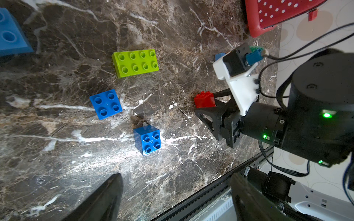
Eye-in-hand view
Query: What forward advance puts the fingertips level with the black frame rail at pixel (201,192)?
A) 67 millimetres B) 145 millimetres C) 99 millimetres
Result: B) 145 millimetres
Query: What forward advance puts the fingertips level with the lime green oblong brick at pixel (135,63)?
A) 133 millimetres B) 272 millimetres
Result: A) 133 millimetres
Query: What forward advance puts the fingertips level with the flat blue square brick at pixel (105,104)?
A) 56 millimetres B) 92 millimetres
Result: B) 92 millimetres
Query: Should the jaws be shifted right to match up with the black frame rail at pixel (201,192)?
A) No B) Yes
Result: B) Yes
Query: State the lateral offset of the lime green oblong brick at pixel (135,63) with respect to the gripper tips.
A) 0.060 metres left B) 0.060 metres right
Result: A) 0.060 metres left
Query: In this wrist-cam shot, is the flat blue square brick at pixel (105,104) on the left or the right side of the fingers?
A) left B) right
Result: A) left
